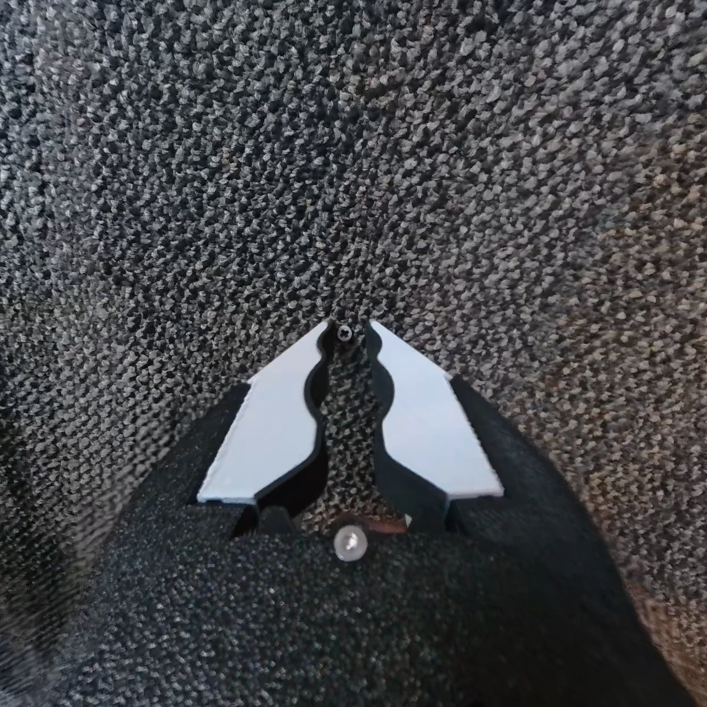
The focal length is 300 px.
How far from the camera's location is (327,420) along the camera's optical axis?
177 millimetres

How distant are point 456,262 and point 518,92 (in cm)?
6.8

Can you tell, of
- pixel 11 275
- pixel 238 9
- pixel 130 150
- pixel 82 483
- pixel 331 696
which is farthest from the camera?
pixel 82 483

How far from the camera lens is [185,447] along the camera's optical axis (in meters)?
0.073

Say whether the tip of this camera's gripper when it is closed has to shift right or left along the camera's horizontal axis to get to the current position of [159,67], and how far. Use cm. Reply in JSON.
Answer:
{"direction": "left", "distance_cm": 8.3}

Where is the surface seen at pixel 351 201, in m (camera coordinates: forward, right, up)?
(0.139, -0.001, 0.072)

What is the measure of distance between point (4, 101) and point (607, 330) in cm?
30.5

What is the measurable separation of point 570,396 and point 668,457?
67 millimetres

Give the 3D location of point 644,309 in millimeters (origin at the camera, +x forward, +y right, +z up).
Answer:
(142, 140, 21)

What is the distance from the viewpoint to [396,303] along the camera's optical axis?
152 mm

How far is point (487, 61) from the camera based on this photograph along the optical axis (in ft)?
0.385

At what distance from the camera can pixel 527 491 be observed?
2.54 inches

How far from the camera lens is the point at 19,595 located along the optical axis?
241 millimetres

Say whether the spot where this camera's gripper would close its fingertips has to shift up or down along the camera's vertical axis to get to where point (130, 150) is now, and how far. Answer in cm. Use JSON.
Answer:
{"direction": "up", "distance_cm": 8.2}

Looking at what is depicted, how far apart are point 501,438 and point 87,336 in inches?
8.49

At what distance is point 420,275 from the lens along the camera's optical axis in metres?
0.147

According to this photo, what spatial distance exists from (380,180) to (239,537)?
143mm

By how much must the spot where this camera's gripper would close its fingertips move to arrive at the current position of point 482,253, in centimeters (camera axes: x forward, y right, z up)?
(-1.2, 6.2, 3.4)

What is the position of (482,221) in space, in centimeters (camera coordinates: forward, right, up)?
(13.7, 5.9, 6.1)

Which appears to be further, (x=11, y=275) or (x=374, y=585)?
(x=11, y=275)

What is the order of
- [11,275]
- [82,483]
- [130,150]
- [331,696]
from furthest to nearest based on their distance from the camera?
1. [82,483]
2. [11,275]
3. [130,150]
4. [331,696]

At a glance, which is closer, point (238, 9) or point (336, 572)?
point (336, 572)

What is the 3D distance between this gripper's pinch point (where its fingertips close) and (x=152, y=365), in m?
0.122

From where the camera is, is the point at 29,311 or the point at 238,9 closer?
the point at 238,9

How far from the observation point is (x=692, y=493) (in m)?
0.168

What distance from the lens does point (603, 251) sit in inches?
5.35

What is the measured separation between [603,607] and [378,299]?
129 mm
